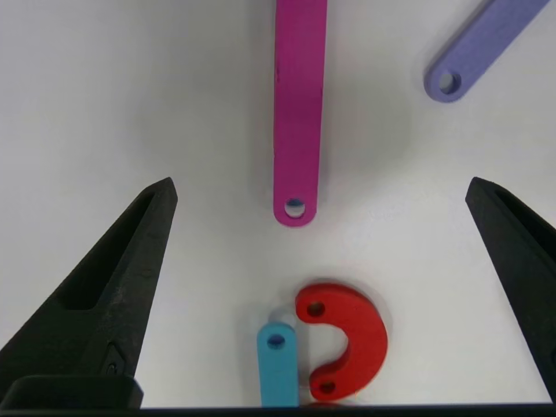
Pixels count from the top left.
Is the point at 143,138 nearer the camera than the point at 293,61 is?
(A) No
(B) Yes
A
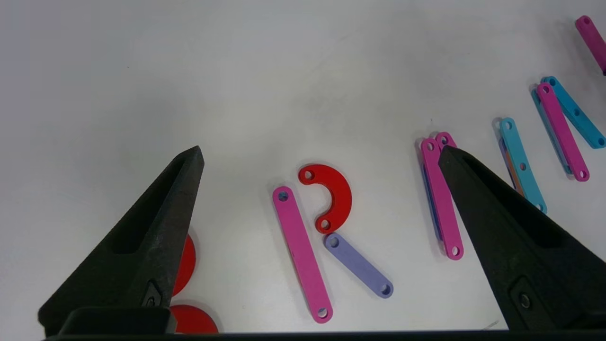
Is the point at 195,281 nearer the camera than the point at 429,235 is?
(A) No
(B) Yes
B
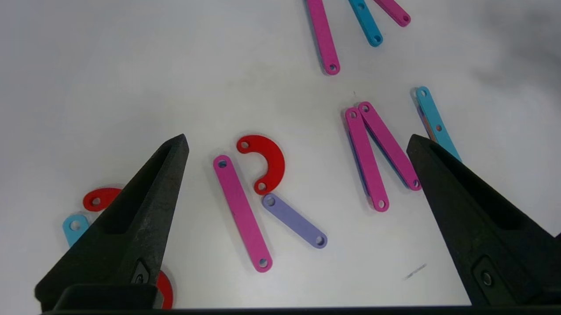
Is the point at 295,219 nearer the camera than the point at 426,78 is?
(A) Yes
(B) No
A
